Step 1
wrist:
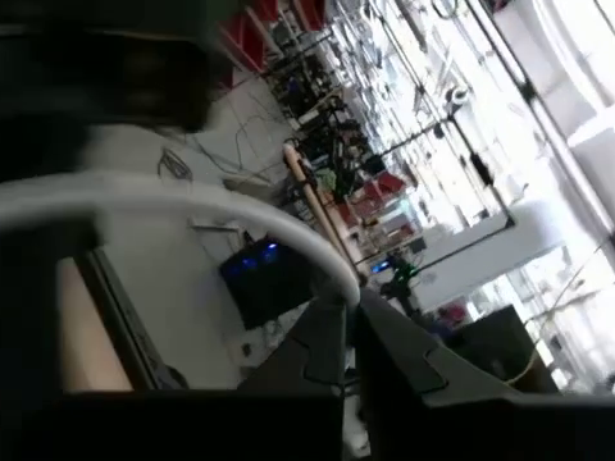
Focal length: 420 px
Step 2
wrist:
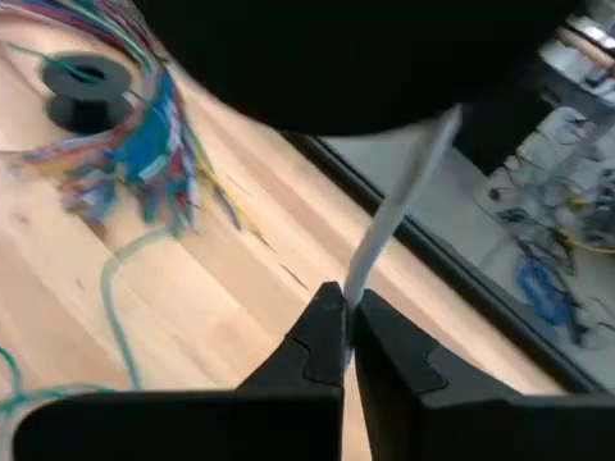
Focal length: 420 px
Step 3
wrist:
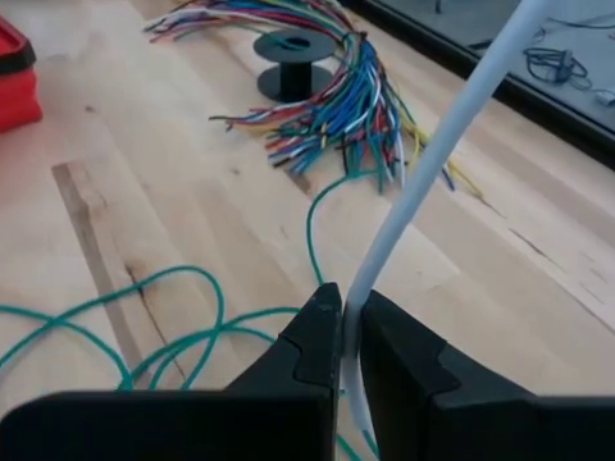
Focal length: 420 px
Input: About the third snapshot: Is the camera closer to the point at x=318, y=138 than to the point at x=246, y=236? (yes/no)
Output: no
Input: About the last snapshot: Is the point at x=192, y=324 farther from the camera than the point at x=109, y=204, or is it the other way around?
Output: That would be the point at x=109, y=204.
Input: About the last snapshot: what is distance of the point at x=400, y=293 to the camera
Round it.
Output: 0.2 m from the camera.
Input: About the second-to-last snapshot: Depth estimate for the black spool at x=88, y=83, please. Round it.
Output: I'd estimate 0.3 m.
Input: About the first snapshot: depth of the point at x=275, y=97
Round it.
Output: Maybe 4.9 m.
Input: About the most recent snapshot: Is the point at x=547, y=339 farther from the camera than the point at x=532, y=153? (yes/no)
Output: no
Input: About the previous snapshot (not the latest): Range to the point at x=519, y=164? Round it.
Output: Approximately 2.4 m.
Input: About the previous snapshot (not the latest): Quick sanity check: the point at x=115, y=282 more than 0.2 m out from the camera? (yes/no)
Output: yes
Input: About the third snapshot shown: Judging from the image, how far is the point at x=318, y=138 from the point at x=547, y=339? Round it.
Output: Around 0.2 m, point to point.
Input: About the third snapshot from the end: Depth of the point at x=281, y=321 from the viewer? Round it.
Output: Approximately 2.8 m.
